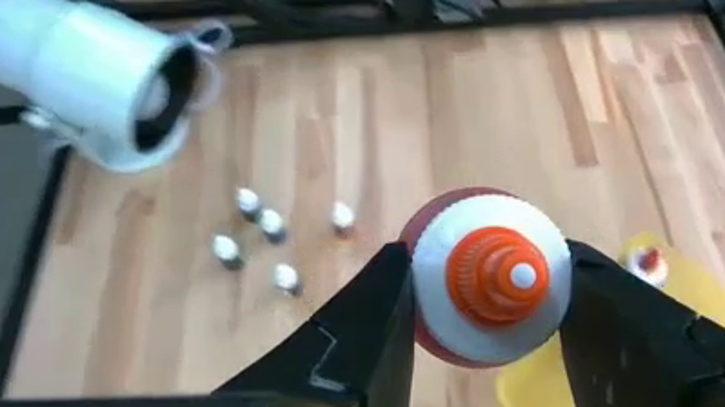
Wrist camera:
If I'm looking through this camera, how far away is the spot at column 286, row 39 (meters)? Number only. 0.70
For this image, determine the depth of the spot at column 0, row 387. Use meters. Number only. 0.53
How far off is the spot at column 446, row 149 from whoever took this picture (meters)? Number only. 0.60
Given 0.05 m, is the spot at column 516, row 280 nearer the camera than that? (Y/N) N
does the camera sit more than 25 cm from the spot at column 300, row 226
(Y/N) Y
